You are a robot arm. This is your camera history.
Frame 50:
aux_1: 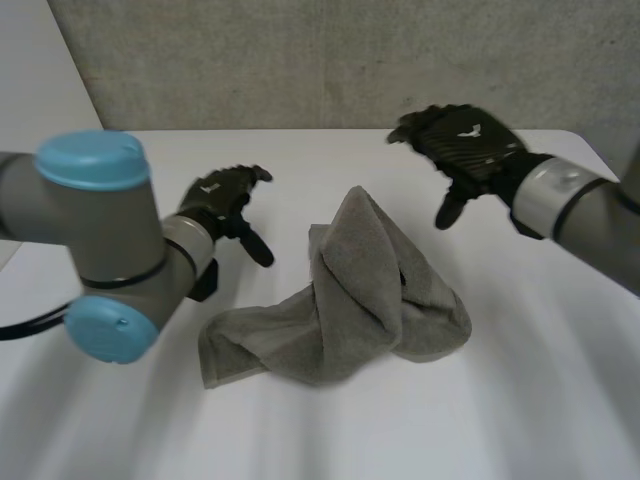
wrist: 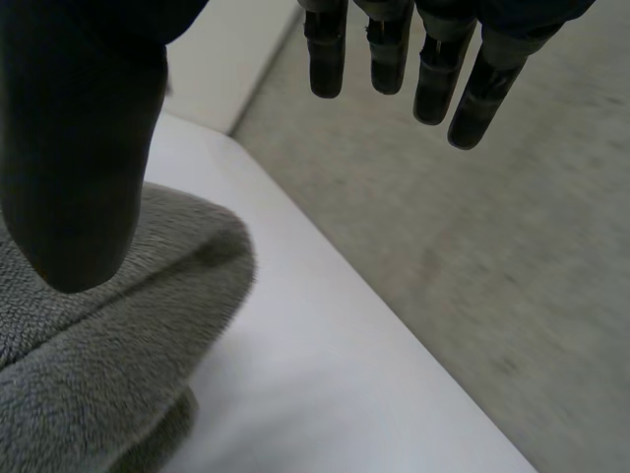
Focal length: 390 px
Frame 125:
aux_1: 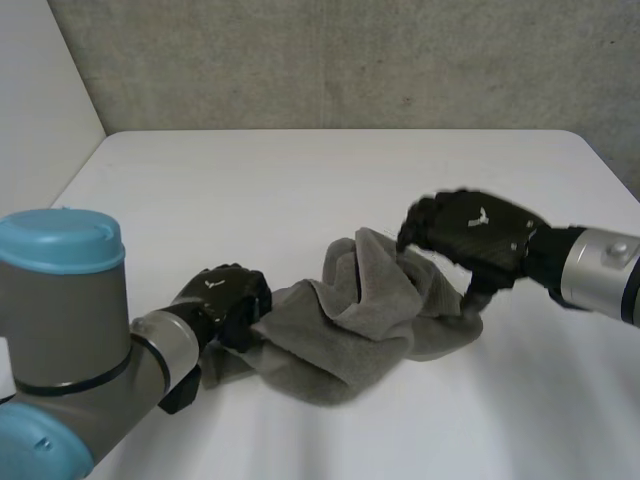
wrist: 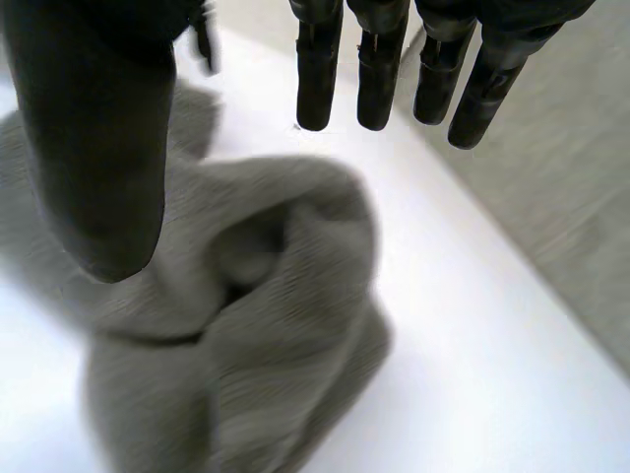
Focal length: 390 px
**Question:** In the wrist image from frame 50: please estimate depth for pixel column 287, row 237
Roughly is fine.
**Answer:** The camera's distance to pixel column 287, row 237 comes out to 0.66 meters.

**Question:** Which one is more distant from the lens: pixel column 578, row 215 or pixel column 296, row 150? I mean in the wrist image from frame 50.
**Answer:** Comparing pixel column 296, row 150 and pixel column 578, row 215, the more distant object is pixel column 296, row 150.

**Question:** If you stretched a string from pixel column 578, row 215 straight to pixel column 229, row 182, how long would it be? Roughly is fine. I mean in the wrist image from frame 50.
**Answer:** The direct distance between pixel column 578, row 215 and pixel column 229, row 182 works out to 0.55 meters.

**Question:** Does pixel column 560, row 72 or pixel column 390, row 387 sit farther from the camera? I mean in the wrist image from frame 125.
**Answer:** Of pixel column 560, row 72 and pixel column 390, row 387, the camera is farther from pixel column 560, row 72.

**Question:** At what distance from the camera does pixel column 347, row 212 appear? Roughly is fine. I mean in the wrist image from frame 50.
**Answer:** From where the picture was taken, pixel column 347, row 212 is about 0.74 meters away.

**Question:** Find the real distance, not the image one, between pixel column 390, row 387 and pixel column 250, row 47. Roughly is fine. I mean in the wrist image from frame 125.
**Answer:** A straight line from pixel column 390, row 387 to pixel column 250, row 47 would be 0.70 meters long.

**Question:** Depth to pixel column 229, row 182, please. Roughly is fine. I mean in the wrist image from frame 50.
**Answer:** The depth of pixel column 229, row 182 is 0.73 meters.

